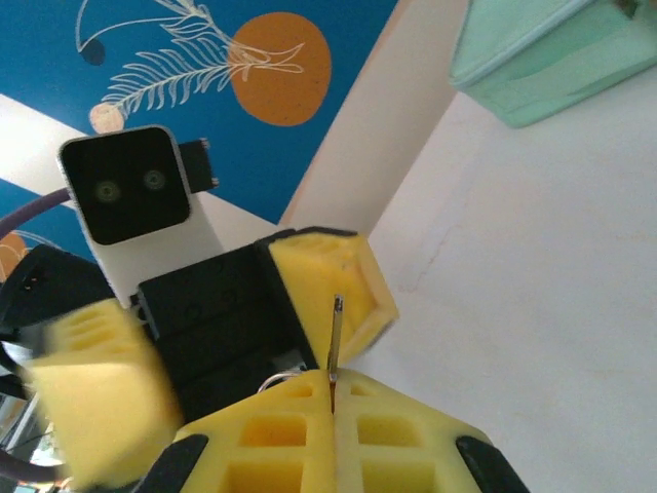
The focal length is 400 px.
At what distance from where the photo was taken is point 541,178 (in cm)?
35.6

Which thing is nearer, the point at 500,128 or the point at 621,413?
the point at 621,413

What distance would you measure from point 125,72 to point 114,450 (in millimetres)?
637

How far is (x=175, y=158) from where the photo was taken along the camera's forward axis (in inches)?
6.61

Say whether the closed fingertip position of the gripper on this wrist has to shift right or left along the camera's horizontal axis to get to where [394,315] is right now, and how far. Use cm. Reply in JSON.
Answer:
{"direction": "right", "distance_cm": 1.9}

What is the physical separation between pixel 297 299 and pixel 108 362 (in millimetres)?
79

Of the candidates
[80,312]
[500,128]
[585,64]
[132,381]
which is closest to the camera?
[132,381]

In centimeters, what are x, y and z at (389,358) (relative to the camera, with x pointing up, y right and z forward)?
(-12.6, 7.1, 45.1)

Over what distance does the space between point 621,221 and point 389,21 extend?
1.584 feet

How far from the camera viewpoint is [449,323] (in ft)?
1.26

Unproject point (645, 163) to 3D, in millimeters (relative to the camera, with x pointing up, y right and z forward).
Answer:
(56, 216, 271)

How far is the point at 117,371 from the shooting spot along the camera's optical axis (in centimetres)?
8.8

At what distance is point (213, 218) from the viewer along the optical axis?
0.69m

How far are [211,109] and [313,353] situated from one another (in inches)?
21.76

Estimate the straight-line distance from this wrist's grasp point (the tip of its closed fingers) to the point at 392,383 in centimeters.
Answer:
35.5

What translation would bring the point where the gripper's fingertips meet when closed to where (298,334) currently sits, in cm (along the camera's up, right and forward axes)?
(-0.4, -1.3, 7.8)

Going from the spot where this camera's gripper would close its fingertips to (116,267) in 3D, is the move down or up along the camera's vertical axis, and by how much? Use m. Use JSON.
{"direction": "up", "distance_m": 0.025}

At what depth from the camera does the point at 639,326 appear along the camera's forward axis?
0.23 metres

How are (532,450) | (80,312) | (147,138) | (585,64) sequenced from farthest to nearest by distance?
(585,64), (532,450), (147,138), (80,312)

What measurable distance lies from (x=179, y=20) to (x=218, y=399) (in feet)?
1.94

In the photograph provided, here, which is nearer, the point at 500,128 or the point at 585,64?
the point at 585,64

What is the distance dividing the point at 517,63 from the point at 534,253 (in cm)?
15.8

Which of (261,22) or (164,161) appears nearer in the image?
(164,161)

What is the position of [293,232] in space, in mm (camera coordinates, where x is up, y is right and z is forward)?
(6, -15, 179)

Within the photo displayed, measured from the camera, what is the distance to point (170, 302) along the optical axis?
16.0 cm

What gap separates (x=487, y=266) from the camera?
14.58 inches

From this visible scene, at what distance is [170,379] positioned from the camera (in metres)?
0.16
